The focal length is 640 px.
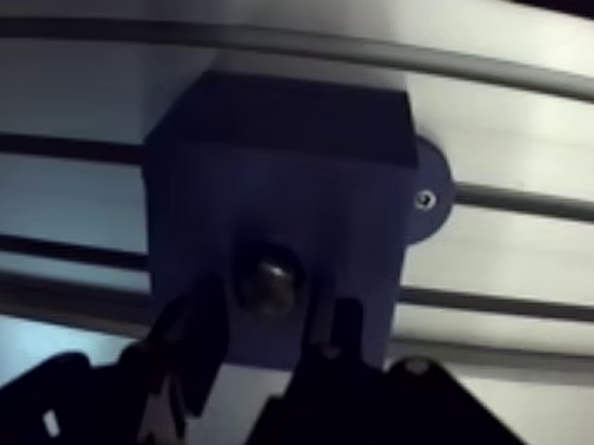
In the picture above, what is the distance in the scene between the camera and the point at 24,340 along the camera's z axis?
11.32 inches

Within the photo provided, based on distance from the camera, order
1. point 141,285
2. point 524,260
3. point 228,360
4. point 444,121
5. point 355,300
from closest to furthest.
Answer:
point 355,300 → point 228,360 → point 444,121 → point 524,260 → point 141,285

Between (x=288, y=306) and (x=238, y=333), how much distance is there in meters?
0.023

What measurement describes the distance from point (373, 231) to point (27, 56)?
15.9 centimetres

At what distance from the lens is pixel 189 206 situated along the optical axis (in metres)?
0.174

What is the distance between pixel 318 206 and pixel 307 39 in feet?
0.269

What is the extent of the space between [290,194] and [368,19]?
0.082m

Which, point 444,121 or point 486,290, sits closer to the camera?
point 444,121

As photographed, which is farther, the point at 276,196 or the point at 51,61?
the point at 51,61

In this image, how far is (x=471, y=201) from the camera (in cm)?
24.6

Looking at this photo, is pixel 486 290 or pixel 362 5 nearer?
pixel 362 5

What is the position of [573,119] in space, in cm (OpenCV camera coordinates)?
(10.2, -3.9, 22.2)

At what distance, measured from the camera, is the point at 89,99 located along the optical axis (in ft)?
0.786

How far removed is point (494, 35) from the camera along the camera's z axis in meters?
0.211

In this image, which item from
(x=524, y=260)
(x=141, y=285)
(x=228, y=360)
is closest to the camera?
(x=228, y=360)

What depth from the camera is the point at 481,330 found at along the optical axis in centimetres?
27.2

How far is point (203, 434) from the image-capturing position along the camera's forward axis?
30.6cm

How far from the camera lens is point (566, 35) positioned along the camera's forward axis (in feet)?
0.680

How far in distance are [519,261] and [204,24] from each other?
156 mm

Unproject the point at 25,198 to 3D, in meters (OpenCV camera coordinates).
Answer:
(-0.119, -0.011, 0.264)

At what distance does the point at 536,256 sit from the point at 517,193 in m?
0.029

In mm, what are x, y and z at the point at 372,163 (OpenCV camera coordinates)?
(19, -15, 164)

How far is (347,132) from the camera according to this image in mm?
181
